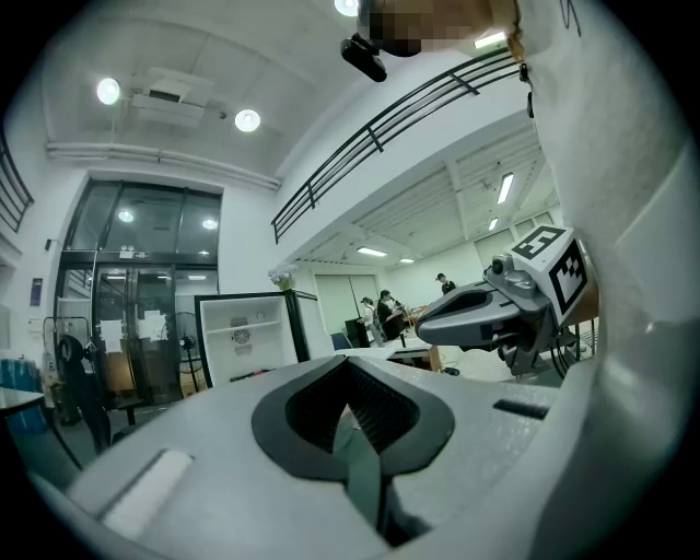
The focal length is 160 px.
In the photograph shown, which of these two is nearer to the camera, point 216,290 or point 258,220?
point 216,290

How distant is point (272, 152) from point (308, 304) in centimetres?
447.9

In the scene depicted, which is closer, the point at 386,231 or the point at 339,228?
the point at 339,228

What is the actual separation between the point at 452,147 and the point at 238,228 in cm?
421.0

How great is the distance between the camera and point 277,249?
384.3 cm

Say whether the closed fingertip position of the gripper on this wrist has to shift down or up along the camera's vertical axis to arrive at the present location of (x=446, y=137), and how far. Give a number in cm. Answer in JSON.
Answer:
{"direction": "up", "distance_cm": 166.1}

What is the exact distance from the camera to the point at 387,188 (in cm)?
203.5

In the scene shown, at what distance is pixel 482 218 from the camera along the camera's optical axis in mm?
3725

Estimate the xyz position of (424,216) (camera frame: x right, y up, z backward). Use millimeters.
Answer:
(1708, 1383, -3358)

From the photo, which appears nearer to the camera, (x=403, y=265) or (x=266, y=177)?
(x=266, y=177)

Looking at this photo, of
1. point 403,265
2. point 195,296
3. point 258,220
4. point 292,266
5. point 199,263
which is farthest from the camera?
point 403,265

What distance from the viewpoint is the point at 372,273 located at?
661.3 cm

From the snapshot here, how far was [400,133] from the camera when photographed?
182.8cm

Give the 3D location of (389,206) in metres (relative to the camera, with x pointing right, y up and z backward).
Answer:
(0.750, 1.295, -2.784)

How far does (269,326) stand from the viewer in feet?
2.874

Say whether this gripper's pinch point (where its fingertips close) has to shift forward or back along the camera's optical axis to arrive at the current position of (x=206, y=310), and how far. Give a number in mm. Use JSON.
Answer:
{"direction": "forward", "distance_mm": 454}

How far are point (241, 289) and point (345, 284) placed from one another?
3.372m

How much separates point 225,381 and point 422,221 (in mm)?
4211

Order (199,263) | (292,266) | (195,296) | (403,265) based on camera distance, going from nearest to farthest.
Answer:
(195,296) → (292,266) → (199,263) → (403,265)

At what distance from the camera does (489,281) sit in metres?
0.171

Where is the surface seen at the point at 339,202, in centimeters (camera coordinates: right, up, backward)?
(-13.8, 120.6, -250.7)

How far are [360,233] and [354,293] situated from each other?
2805 millimetres

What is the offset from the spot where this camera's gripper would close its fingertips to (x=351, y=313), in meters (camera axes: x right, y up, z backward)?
(0.107, -1.143, -5.367)

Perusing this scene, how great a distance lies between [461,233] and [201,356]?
20.853 feet

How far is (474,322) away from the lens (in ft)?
0.422

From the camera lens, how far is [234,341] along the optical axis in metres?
0.715

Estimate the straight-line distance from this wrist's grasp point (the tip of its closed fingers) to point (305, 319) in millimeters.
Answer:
779
